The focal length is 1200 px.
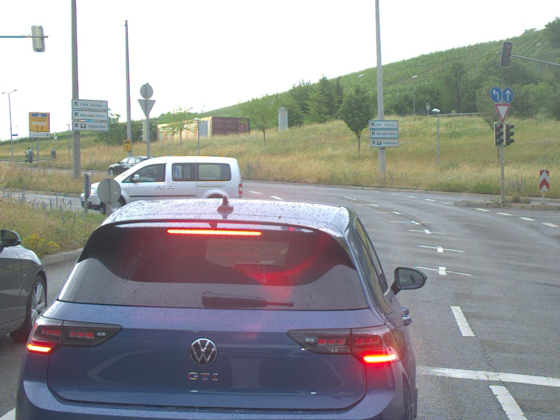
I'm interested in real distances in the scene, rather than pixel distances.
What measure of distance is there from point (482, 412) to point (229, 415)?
13.3 ft

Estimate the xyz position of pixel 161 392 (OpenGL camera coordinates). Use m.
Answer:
(-0.47, -0.71, -4.71)

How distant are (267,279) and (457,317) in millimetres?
9860

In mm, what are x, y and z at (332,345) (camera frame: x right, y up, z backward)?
(207, -527, -4709)

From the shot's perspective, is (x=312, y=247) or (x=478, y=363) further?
(x=478, y=363)

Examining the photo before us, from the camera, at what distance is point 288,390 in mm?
4713

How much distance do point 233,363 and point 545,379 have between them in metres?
5.94

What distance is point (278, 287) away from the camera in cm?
484

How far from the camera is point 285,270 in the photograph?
4.94m

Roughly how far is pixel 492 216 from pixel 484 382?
27.8 metres

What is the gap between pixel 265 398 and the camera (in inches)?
184

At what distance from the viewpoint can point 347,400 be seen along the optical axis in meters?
4.70

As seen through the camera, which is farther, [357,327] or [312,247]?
[312,247]

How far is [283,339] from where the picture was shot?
469cm

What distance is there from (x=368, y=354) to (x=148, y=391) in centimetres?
89

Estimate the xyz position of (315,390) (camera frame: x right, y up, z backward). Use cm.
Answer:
(14, -70, -471)

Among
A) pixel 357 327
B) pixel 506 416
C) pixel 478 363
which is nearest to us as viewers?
pixel 357 327

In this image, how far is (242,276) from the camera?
15.8ft

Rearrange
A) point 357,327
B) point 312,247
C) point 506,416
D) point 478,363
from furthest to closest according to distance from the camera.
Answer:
point 478,363 > point 506,416 > point 312,247 > point 357,327

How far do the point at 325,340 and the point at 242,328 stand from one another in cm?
33

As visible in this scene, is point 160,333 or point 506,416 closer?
point 160,333

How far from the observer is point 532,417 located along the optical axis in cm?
823

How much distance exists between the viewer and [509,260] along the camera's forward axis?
23.0 meters
